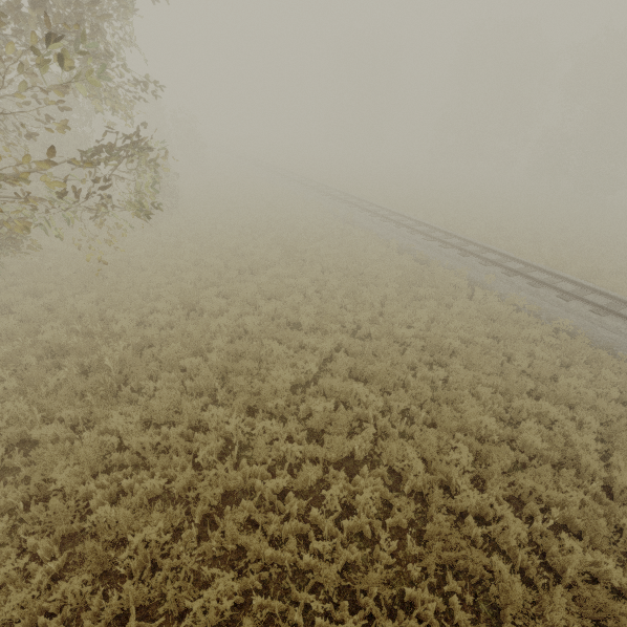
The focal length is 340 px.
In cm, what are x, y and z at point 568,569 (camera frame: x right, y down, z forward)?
(393, 395, 500)

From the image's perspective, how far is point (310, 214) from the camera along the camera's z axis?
2162 centimetres

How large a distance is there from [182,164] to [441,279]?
32.1 meters

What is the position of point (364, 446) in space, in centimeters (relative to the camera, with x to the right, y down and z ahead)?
(107, 276, 691)

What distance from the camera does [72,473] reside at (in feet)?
19.1

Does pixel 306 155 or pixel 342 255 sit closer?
pixel 342 255

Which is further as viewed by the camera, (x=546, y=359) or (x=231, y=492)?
(x=546, y=359)

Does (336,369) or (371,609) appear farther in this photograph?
(336,369)

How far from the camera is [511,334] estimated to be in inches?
431

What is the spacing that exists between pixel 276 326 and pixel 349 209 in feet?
49.3

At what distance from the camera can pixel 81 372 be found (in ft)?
28.0

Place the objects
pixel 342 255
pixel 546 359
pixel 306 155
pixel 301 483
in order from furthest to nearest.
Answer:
pixel 306 155 → pixel 342 255 → pixel 546 359 → pixel 301 483

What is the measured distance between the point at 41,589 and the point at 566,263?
23.1 metres

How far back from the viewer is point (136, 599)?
4.53 metres

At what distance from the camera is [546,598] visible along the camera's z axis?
15.3 feet

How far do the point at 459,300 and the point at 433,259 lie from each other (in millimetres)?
3971

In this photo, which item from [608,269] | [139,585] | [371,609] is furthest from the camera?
[608,269]

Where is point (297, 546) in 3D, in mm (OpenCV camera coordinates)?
(-258, 3797, 5392)

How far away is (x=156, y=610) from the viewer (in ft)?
15.1

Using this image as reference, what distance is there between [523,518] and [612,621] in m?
1.57

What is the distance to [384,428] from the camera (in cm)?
756
